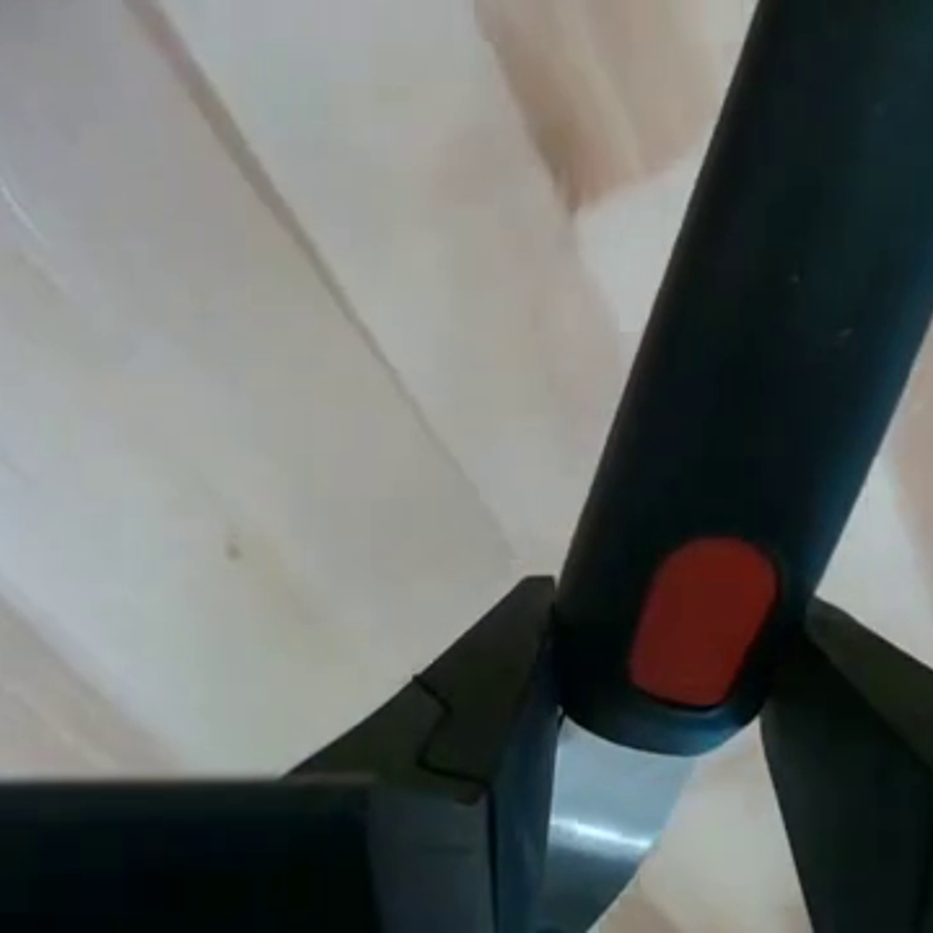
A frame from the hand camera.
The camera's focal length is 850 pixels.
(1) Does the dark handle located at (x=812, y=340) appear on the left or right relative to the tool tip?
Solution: right
